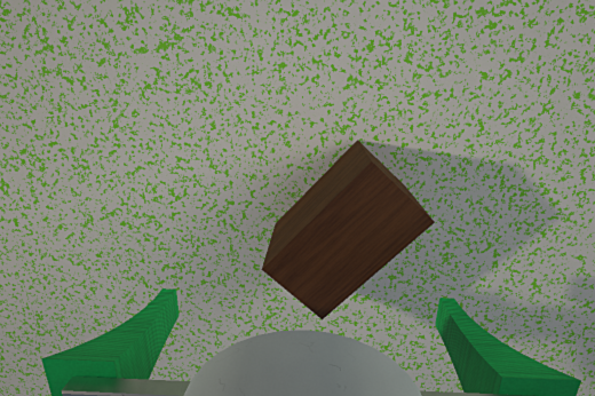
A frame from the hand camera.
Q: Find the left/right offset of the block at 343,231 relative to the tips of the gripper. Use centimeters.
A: Right by 1.5 centimeters.
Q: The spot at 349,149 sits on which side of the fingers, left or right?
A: Right.
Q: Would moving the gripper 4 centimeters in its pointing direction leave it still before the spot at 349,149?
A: Yes.
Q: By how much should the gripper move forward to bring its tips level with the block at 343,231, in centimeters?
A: ~0.6 centimeters.
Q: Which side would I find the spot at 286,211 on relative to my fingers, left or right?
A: Left.
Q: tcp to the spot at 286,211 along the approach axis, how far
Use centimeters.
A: ~5.8 centimeters.
